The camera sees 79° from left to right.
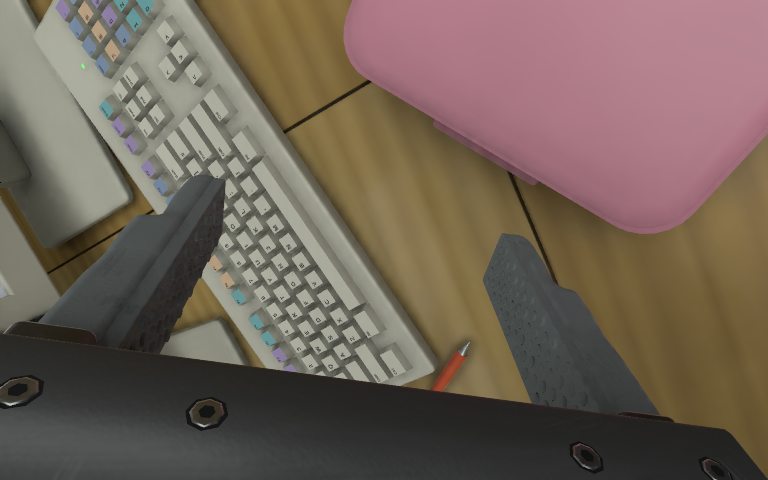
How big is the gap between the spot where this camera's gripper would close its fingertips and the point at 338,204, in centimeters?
23.7

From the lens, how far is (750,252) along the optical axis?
0.28 m

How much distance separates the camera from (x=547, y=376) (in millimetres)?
111

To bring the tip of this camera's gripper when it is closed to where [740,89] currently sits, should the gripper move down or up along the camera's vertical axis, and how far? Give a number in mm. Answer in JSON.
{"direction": "up", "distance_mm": 60}

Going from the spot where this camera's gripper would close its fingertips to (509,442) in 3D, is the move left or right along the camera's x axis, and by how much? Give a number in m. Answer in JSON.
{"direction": "right", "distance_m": 0.024}

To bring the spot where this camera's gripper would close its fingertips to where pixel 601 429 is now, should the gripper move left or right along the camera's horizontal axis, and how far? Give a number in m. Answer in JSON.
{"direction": "right", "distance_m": 0.039}

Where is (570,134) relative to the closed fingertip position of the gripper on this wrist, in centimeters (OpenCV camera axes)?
(9.7, -4.9, 7.2)

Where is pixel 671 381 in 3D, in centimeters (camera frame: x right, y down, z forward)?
(19.8, 9.8, 32.1)

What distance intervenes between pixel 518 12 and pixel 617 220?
11.1 cm

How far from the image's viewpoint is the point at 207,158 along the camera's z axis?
15.57 inches

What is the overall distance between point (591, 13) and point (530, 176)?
0.09 m

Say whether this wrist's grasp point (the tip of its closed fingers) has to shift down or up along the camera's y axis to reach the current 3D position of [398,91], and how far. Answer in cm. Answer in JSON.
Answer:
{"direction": "up", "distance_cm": 8.0}

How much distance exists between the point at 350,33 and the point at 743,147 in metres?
0.20

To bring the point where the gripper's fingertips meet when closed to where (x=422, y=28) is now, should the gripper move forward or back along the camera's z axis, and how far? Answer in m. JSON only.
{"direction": "forward", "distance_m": 0.084}

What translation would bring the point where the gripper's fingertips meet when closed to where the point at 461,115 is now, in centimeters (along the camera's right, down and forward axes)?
(4.7, -6.3, 9.2)

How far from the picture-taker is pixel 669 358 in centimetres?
31.6

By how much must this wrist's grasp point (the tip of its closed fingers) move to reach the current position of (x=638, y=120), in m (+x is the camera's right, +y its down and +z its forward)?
(0.122, -0.052, 0.058)

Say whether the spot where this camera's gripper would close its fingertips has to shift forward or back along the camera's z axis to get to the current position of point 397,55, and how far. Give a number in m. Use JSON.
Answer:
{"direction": "forward", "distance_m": 0.094}

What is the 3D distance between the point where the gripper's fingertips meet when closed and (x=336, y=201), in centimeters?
23.7

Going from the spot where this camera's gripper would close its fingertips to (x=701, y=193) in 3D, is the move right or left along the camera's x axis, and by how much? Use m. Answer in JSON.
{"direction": "right", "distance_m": 0.152}
